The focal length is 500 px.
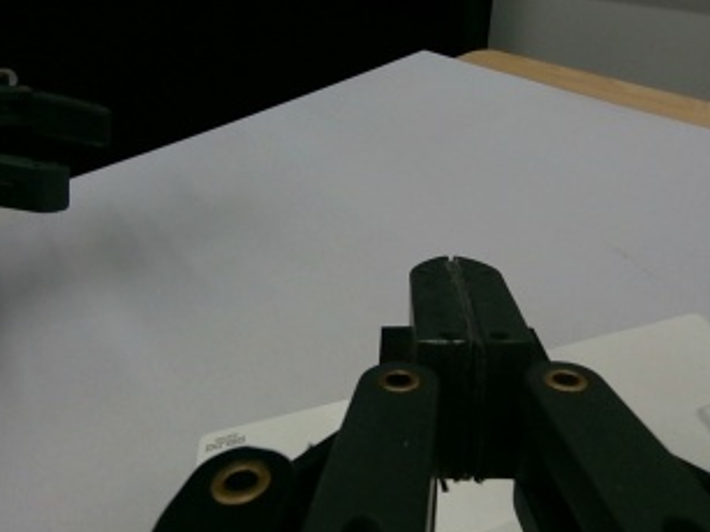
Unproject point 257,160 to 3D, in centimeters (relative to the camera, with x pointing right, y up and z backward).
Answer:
(-8.0, 8.8, -43.0)

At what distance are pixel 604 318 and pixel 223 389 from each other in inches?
7.43

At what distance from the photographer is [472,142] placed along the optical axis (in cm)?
39.7

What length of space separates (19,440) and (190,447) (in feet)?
0.277

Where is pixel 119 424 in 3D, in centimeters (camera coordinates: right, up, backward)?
(-10.8, -7.3, -24.1)

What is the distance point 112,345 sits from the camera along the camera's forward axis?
11.16 inches

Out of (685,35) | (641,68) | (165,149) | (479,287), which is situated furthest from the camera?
(641,68)

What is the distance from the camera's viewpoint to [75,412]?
0.823ft

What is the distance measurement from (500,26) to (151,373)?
1645mm

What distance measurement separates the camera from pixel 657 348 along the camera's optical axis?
0.622 ft

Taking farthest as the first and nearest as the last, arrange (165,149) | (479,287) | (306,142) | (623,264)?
(165,149), (306,142), (623,264), (479,287)

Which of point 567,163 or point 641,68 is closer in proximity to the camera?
point 567,163

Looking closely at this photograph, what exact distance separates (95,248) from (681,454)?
0.359 metres

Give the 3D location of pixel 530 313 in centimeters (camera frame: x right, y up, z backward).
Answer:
(8.9, -2.4, -24.7)

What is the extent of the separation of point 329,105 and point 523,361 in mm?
464

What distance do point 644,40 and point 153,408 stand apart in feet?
4.917

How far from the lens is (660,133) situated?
363 mm

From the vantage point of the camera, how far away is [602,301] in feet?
0.804

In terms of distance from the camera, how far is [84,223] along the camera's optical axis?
0.393 m

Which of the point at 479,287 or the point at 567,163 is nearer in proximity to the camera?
the point at 479,287

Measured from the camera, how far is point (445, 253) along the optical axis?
0.296 m

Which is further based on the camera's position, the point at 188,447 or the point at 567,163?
the point at 567,163

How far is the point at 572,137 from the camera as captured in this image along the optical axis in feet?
1.241
